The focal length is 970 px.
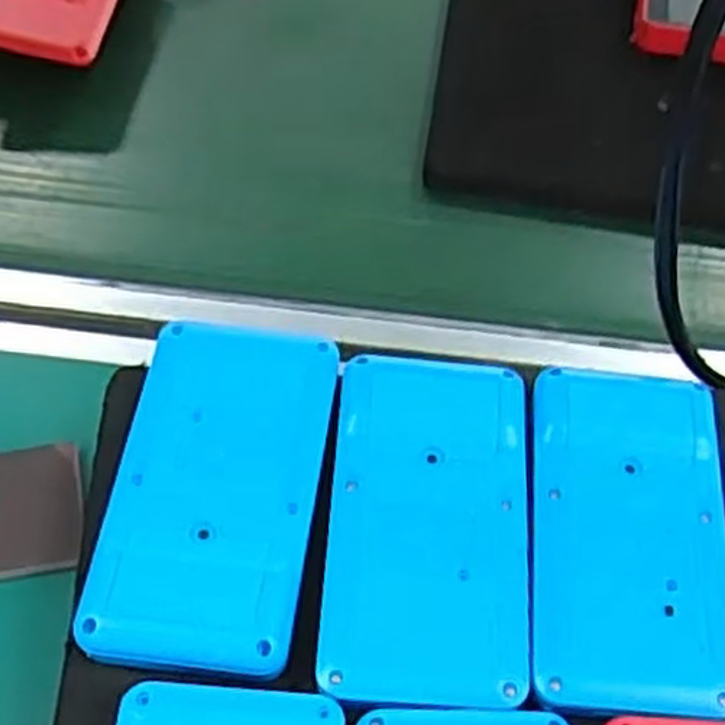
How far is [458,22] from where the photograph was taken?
0.553 meters

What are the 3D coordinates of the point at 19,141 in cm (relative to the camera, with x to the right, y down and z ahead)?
(-16.0, -10.0, 48.5)

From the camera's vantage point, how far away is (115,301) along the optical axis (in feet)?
1.415

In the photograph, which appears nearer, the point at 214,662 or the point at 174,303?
the point at 214,662

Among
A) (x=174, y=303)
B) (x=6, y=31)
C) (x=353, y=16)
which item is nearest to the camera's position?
(x=174, y=303)

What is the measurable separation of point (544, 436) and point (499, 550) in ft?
0.153

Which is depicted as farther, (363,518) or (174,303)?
(174,303)

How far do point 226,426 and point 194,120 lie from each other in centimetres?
23.3

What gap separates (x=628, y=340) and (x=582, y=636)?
180 mm

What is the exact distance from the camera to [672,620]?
0.913ft

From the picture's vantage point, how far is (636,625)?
0.278 meters

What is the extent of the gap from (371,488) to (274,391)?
0.047 m

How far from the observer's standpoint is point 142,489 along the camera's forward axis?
0.302 metres

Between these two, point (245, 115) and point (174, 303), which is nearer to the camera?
point (174, 303)

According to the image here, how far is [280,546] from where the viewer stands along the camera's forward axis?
290 millimetres

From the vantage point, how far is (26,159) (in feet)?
1.570

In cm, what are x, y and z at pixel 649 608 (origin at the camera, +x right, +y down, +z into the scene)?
(8.7, 7.4, 28.1)

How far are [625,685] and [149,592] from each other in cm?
14.2

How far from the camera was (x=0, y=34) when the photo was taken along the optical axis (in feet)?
1.589

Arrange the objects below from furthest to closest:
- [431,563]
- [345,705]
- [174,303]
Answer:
[174,303]
[431,563]
[345,705]

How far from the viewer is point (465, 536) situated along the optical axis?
0.296 metres

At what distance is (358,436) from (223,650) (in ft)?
0.276

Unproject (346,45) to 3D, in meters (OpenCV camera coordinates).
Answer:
(-0.007, -0.163, 0.544)
